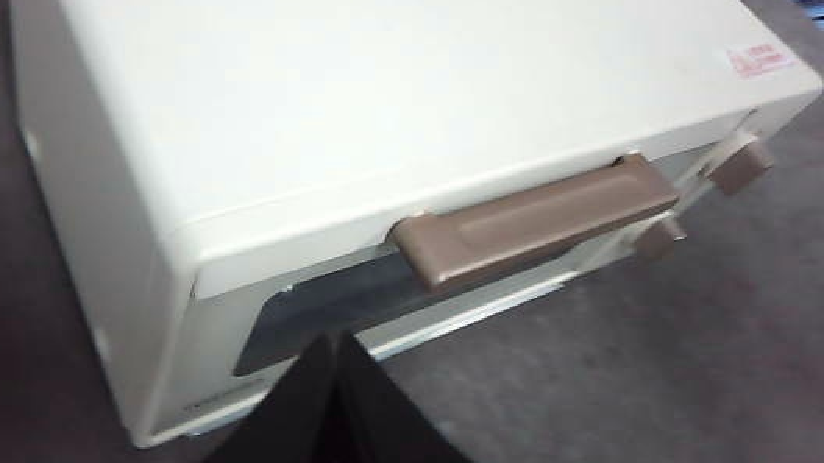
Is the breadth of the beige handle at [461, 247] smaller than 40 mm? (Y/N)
Y
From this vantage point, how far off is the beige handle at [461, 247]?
25.3 cm
